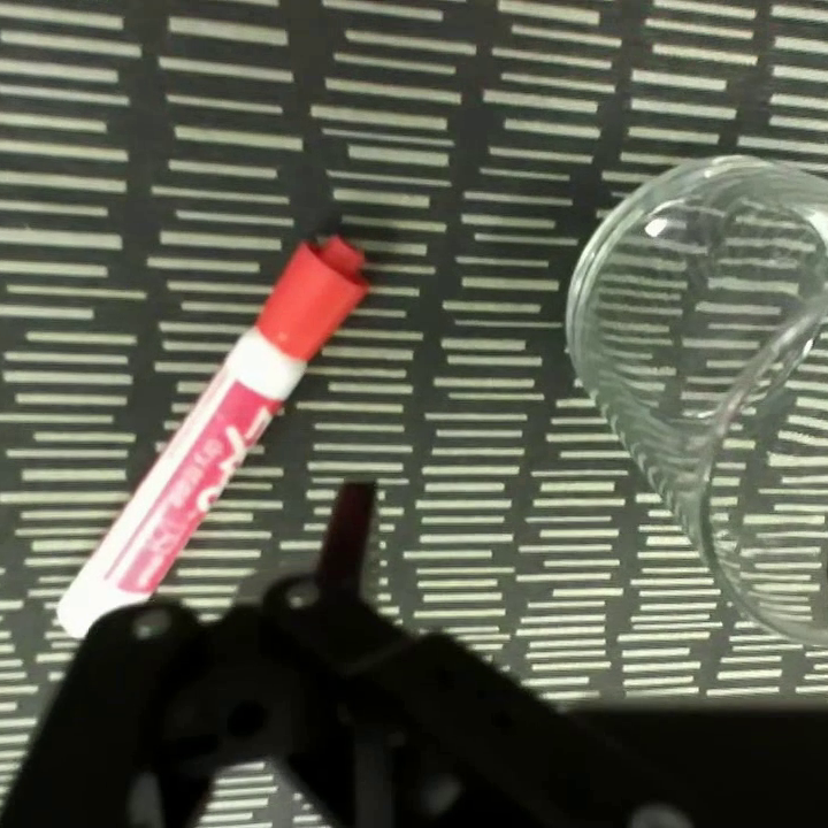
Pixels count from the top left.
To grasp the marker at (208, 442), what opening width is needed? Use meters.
roughly 0.017 meters
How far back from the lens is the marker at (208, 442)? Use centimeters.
The depth is 20.0 centimeters.
